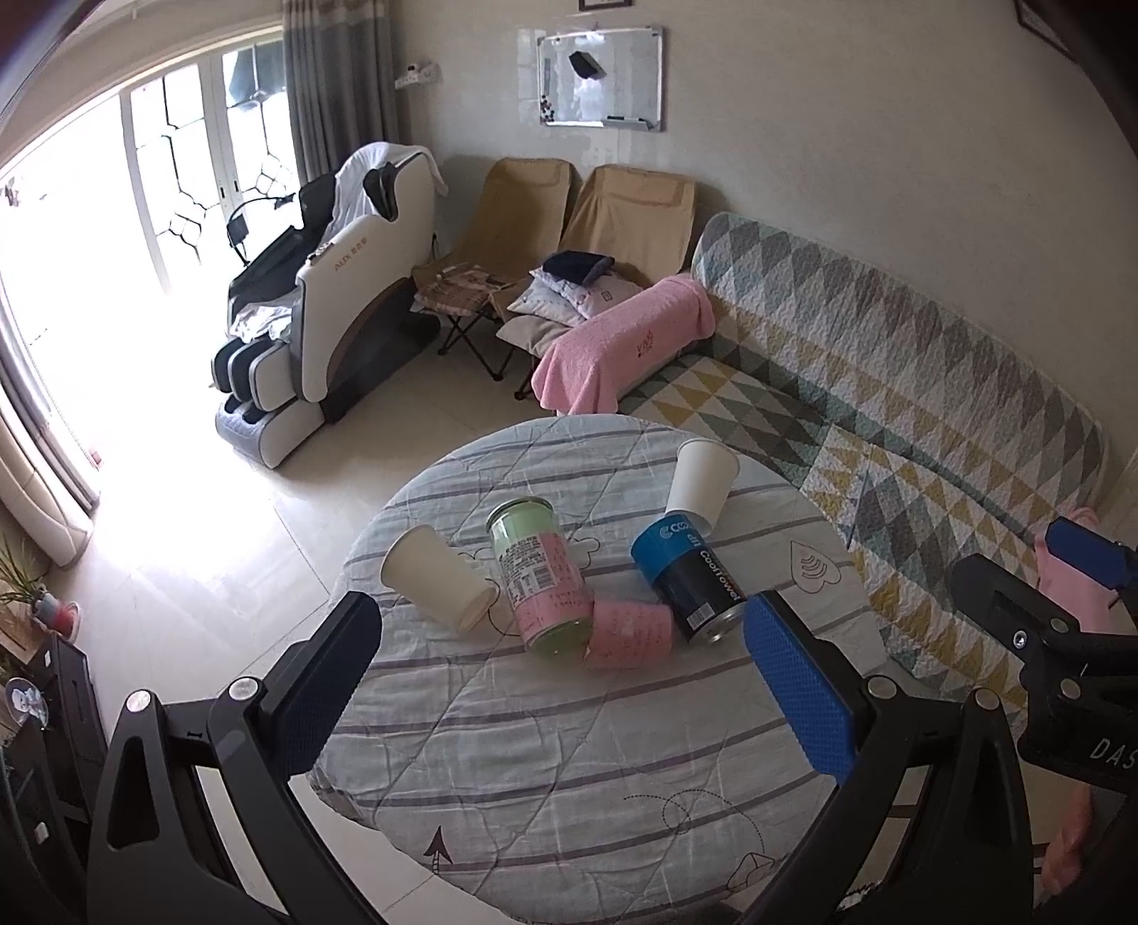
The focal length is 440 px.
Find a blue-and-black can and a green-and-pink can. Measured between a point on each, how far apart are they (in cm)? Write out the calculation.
Blue-and-black can: pixel (673, 557), depth ≈ 36.1 cm
Green-and-pink can: pixel (551, 598), depth ≈ 32.9 cm
Gap across the image ≈ 10.7 cm
Depth gap = 36.1 − 32.9 = 3.2 cm
Total distance = √(gap across the image² + depth gap²) = √(10.7² + 3.2²) = 11.2 cm
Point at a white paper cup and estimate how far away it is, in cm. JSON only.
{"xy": [420, 566], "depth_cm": 35.3}
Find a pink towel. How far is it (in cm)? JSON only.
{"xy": [618, 348], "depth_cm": 100.4}
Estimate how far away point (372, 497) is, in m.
1.41
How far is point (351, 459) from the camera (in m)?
1.54
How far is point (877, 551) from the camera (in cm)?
76.1
